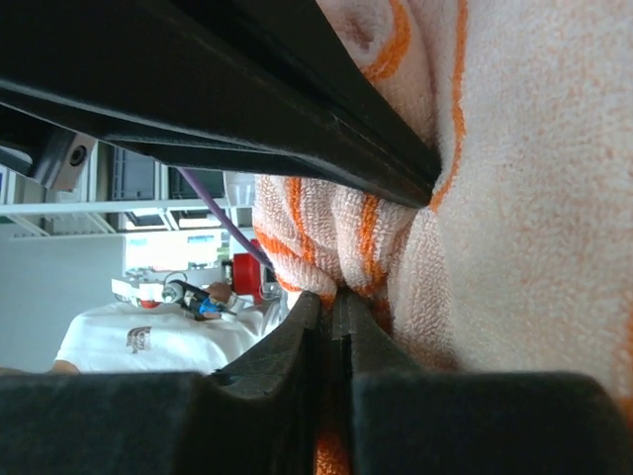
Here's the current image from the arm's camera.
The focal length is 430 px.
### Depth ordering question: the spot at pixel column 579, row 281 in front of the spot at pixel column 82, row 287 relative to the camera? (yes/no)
yes

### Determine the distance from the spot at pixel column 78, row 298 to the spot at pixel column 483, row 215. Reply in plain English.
They're about 2773 mm apart.

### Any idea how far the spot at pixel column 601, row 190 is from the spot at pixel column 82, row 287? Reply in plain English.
Roughly 2792 mm.

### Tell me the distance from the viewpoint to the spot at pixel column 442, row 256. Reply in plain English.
The depth is 106 mm.

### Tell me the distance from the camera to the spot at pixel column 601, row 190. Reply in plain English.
It's 59 mm away.

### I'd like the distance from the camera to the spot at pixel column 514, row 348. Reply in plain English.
Depth: 76 mm.

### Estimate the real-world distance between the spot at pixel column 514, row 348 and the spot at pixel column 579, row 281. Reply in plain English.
Roughly 21 mm.

